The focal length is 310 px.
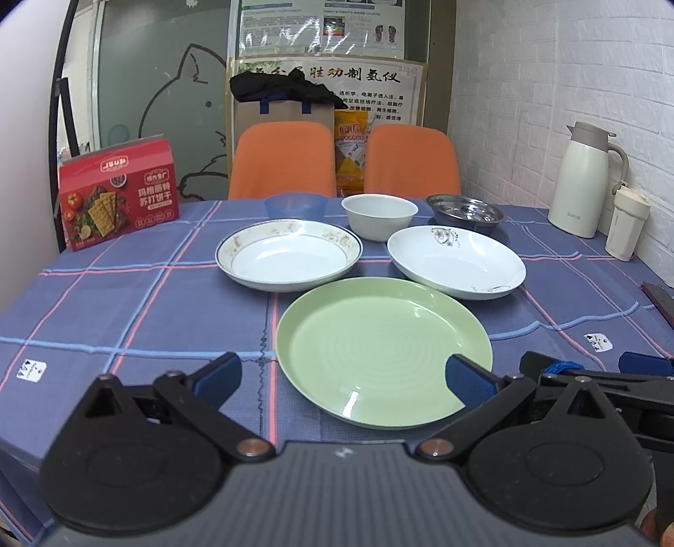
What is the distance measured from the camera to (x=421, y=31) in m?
1.133

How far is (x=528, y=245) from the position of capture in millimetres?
489

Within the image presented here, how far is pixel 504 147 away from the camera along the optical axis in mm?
965

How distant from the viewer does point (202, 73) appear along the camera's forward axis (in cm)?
116.6

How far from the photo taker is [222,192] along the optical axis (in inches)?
59.44

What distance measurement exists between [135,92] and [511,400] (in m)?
1.868

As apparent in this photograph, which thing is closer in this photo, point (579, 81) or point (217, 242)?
point (217, 242)

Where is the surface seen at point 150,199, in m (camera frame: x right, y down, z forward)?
(-0.351, -0.142, 0.465)

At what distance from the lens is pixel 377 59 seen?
3.966 feet

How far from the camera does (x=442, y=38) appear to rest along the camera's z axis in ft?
3.780

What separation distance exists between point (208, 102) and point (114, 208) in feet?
3.792

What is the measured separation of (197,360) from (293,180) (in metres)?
0.852

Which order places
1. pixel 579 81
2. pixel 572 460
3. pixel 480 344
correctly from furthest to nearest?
pixel 579 81, pixel 480 344, pixel 572 460

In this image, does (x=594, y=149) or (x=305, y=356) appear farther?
(x=594, y=149)

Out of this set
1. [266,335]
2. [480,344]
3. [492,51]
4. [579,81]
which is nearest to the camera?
[480,344]

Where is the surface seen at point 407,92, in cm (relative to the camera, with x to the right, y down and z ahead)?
(29.1, -91.0, 131.2)

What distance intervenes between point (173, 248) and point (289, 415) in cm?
33.4

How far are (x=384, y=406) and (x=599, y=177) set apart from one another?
66.8 cm

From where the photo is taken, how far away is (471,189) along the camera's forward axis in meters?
1.246

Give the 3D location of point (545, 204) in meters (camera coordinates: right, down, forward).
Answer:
(0.601, -0.227, 0.795)

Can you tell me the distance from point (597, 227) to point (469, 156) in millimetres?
797

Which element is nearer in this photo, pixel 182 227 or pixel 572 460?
pixel 572 460

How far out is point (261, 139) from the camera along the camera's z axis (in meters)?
0.956
